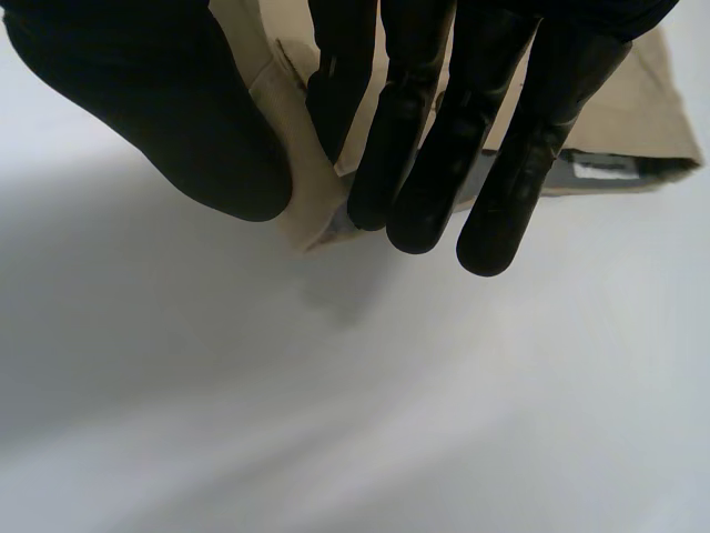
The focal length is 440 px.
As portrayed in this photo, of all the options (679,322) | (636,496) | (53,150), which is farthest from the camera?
(679,322)

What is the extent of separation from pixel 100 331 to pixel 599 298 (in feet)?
0.923

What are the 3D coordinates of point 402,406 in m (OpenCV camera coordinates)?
(0.023, 0.064, 0.195)

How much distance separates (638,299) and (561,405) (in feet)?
0.378

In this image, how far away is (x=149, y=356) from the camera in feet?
0.498

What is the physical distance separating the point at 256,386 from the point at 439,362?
90 millimetres

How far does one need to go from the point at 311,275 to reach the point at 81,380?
9.0cm

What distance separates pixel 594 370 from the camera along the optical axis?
10.48 inches

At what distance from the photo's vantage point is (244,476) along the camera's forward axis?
0.523 feet

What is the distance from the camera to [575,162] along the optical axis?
29.2cm

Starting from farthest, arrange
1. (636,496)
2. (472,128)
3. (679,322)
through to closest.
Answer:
(679,322)
(636,496)
(472,128)

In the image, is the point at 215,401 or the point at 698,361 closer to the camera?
the point at 215,401

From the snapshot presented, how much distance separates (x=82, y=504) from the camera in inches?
5.43

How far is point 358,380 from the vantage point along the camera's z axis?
18.8 centimetres

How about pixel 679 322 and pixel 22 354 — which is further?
pixel 679 322

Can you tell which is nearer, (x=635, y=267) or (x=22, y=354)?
(x=22, y=354)

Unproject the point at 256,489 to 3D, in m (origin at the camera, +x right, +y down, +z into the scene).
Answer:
(-0.035, 0.084, 0.161)

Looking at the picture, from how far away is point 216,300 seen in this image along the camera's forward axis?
0.166m

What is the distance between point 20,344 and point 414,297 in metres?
0.154

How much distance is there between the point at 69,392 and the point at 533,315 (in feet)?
0.734

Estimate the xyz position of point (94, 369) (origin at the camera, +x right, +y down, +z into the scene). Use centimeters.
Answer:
(-8.5, 3.5, 14.3)

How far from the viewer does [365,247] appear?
0.203 metres

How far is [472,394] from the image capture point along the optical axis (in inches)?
8.50
